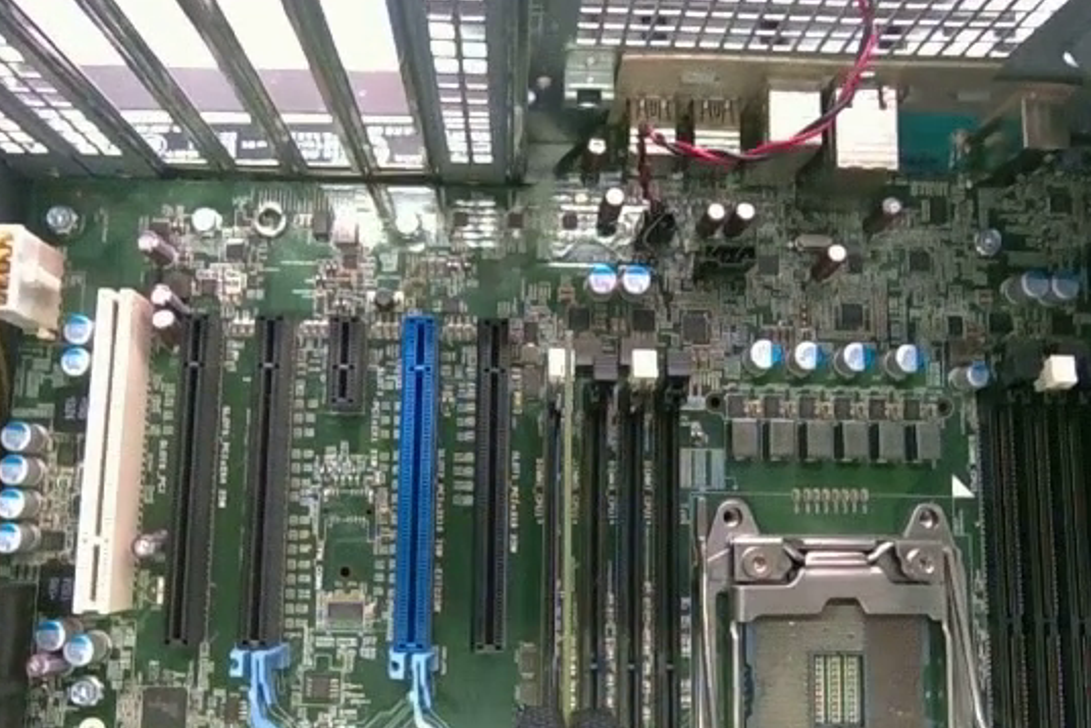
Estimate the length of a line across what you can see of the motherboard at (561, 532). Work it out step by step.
True size ≈ 27.3 cm
Edges: (19, 549), (985, 520)
Size in the image = √((985 − 19)² + (549 − 520)²) = 966 px
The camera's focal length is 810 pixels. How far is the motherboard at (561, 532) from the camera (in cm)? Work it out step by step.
Depth = focal length × true size ÷ size in the image = 810 × 27.3 ÷ 966 = 22.9 cm
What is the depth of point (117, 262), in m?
0.233
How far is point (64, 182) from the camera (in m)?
0.236
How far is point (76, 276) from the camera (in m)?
0.232
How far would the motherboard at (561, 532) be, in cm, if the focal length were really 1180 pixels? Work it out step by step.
Depth = focal length × true size ÷ size in the image = 1180 × 27.3 ÷ 966 = 33.3 cm
